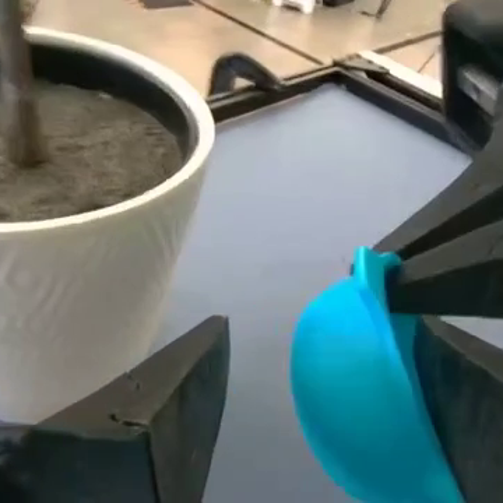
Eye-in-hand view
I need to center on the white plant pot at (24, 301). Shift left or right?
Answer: Left.
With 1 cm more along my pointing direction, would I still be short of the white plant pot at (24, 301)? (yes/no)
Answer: Yes.
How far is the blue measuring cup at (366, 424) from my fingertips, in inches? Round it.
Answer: 1 in.
